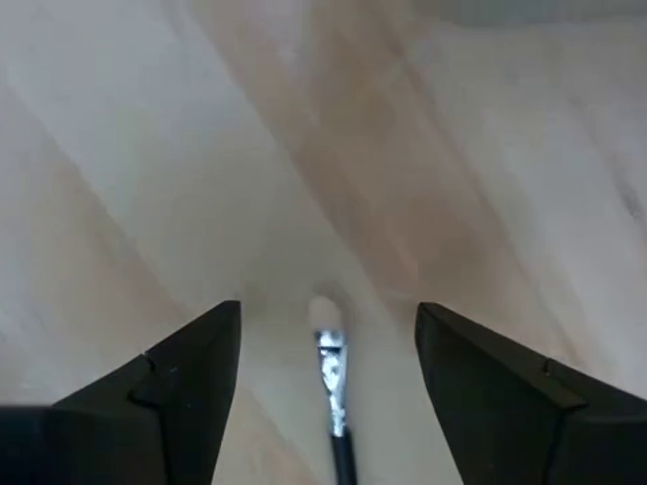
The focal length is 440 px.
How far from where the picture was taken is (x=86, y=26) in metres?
0.096

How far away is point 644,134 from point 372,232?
0.233ft

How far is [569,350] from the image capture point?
0.413 feet

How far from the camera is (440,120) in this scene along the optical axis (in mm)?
108

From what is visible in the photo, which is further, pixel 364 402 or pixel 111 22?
pixel 364 402

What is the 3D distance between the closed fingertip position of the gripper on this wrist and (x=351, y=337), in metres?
0.012

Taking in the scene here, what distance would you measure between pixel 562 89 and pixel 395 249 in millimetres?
55

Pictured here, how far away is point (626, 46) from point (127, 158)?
121mm

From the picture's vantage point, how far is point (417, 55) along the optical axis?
0.342 feet

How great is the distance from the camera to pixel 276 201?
0.109 meters

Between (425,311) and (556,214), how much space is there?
0.044m

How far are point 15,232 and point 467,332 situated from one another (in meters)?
0.109

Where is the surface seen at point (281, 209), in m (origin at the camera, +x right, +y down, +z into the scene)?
(-0.011, -0.008, 0.109)

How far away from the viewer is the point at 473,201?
0.114 metres

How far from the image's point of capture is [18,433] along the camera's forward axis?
0.033 m

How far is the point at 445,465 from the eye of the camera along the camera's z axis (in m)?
0.131

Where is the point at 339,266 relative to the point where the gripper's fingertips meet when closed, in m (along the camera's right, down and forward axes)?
(0.002, -0.013, 0.004)

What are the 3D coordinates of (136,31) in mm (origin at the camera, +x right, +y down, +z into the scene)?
(-43, -48, 97)

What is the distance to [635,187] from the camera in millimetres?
117

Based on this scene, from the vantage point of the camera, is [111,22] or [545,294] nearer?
[111,22]

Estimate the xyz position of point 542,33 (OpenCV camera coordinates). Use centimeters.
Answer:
(5.1, -4.9, 10.6)

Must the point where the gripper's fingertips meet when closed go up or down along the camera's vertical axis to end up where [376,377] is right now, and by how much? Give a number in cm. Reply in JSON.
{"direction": "down", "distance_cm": 1.8}

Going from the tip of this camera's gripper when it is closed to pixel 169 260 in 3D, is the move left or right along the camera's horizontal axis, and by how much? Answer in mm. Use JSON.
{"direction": "left", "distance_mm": 41}

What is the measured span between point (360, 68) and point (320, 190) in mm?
30
